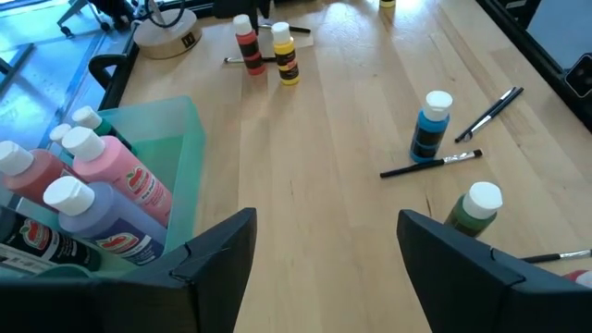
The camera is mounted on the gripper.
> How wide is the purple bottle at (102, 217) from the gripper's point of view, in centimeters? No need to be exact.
5
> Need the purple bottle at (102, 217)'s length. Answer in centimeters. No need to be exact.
12
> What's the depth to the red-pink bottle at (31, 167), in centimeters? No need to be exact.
29
